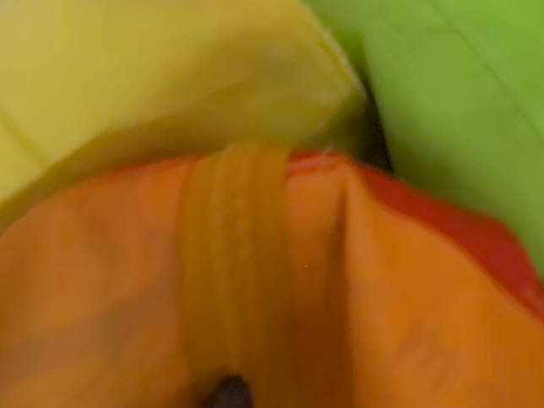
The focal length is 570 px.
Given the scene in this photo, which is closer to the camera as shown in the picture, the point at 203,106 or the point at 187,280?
the point at 187,280

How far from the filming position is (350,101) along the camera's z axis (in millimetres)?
139

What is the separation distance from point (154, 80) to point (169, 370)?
0.160 feet

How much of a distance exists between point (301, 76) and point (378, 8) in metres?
0.04

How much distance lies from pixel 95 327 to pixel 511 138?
0.09 m

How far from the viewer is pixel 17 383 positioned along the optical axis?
0.11 meters

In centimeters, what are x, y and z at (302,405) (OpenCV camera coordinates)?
(0.6, 2.9, 9.8)

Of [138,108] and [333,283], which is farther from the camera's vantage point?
[138,108]

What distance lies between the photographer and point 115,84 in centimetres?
11.7

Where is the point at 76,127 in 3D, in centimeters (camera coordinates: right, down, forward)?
(-3.6, -1.5, 12.2)

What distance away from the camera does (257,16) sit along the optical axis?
0.11 meters

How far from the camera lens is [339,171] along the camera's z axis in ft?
0.31

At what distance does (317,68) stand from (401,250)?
5.3 centimetres

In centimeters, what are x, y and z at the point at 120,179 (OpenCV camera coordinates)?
(-2.5, -0.5, 11.0)

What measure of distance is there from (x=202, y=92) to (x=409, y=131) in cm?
5.1

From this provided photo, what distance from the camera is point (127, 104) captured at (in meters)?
0.12

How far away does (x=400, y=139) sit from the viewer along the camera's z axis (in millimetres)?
141

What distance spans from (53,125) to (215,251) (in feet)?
0.15

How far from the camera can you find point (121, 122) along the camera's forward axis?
120 millimetres

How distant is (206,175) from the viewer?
3.99 inches

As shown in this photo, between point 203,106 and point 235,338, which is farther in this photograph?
point 203,106
